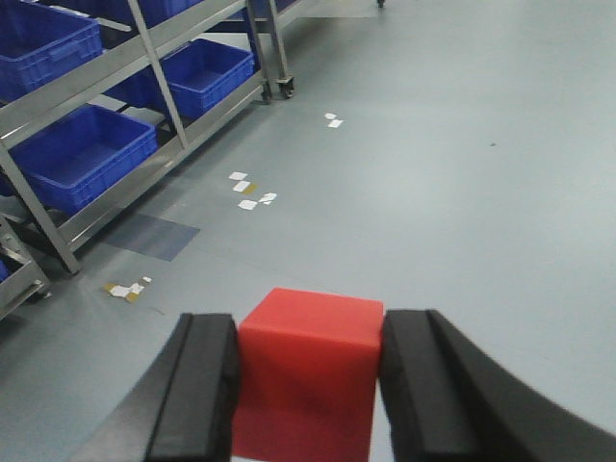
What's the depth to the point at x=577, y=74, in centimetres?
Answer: 252.2 centimetres
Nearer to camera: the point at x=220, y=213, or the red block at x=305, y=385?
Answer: the red block at x=305, y=385
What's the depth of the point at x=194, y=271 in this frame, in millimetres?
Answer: 1423 millimetres
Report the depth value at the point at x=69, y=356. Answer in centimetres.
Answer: 139.7 centimetres
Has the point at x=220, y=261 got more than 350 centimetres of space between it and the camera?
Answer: no
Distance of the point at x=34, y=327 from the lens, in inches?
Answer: 59.5 inches
